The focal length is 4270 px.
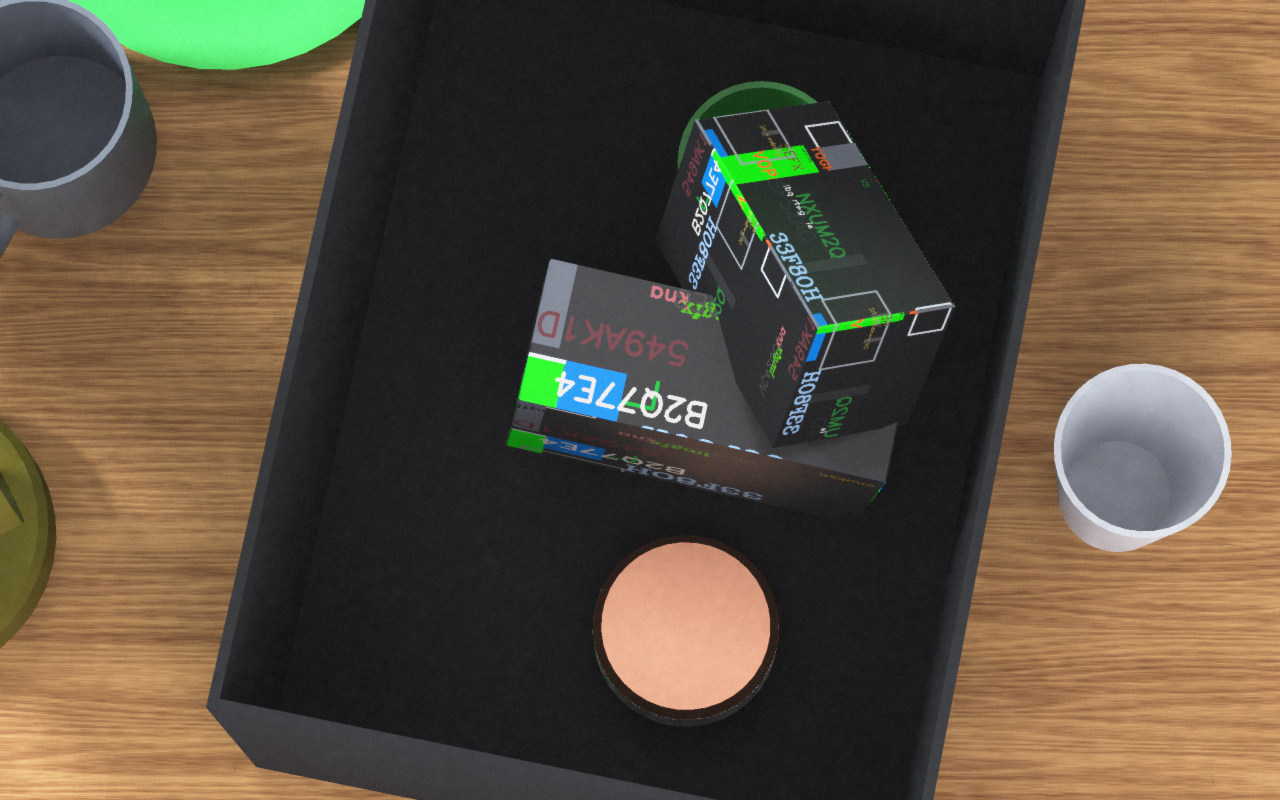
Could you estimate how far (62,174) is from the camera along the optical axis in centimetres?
202.2

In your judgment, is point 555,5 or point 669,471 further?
point 555,5

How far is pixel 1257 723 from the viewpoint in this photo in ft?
6.470

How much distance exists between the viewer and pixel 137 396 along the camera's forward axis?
6.579ft

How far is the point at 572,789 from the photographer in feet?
5.831

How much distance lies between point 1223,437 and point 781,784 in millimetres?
263

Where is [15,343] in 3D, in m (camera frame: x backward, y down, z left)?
(-2.011, -0.027, 0.294)

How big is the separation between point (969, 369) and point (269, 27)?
0.369 meters

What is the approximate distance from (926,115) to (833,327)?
0.919ft

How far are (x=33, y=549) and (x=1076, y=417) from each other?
18.87 inches

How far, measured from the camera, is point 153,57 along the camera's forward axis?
202.1cm

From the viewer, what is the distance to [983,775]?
1.968m

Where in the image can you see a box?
[804,272]

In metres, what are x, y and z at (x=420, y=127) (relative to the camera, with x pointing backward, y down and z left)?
(-2.027, -0.129, 0.104)

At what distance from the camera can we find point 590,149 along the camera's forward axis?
202.4 centimetres

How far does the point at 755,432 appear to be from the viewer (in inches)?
72.41

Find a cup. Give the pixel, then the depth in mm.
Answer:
[1139, 456], 1993 mm
